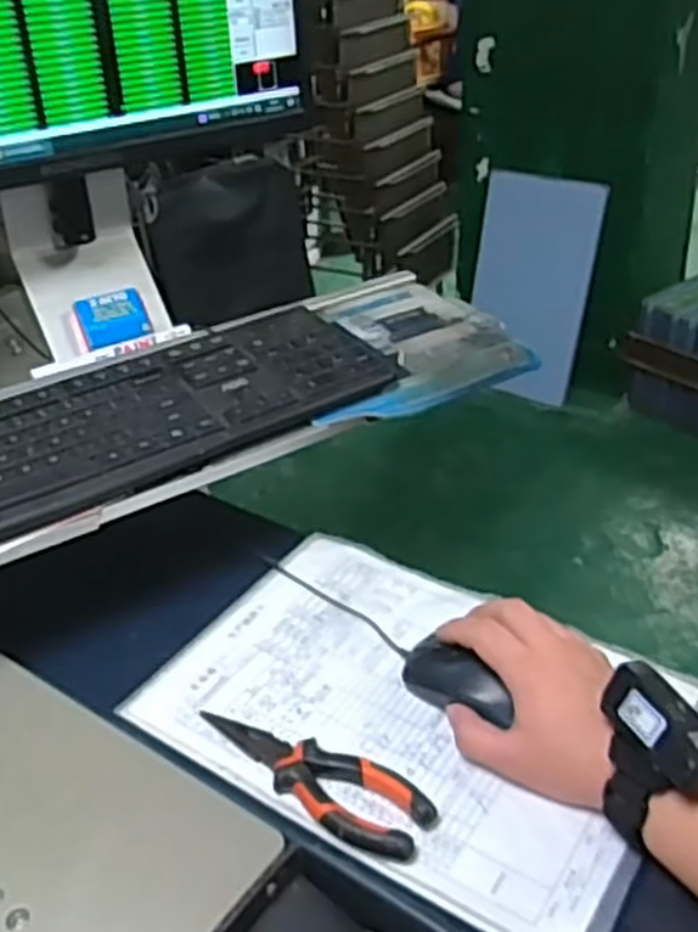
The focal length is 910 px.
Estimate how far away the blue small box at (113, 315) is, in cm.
78.2
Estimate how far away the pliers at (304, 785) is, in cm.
52.6
